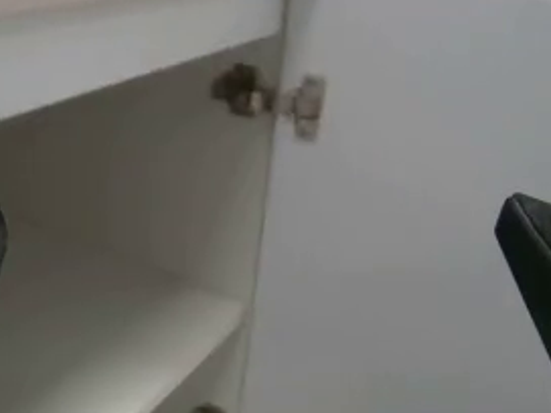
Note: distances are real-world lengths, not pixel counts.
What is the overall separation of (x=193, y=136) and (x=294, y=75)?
125mm

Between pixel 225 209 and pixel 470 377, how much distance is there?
299mm

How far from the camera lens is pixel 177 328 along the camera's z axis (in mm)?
667

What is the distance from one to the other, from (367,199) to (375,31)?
0.151 meters

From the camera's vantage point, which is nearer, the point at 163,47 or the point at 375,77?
the point at 163,47

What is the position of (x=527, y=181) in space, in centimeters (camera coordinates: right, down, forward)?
(21.2, -2.0, 59.0)

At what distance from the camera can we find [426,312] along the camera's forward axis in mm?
664

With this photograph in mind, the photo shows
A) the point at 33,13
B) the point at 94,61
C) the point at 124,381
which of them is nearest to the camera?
the point at 33,13

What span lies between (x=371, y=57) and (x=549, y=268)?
0.498m

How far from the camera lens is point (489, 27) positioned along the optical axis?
0.563 m

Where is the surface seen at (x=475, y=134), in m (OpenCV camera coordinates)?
(0.168, -0.059, 0.592)

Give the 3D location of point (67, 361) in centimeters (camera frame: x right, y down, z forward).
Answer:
(-19.5, 14.6, 59.8)

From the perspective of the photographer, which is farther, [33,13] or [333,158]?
[333,158]

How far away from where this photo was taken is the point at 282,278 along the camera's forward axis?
69.6 cm

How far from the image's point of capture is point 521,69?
56.6 cm

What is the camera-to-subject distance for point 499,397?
0.674 metres

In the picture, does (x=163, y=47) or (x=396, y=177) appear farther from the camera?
(x=396, y=177)

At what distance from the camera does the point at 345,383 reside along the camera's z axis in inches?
28.39

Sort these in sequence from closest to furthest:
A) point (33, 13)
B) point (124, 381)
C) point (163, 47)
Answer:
point (33, 13) < point (163, 47) < point (124, 381)

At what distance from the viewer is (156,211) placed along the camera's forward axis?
728mm

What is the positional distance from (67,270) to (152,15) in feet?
1.427

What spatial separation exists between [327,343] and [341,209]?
0.155 m

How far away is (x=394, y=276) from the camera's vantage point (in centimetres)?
65.9
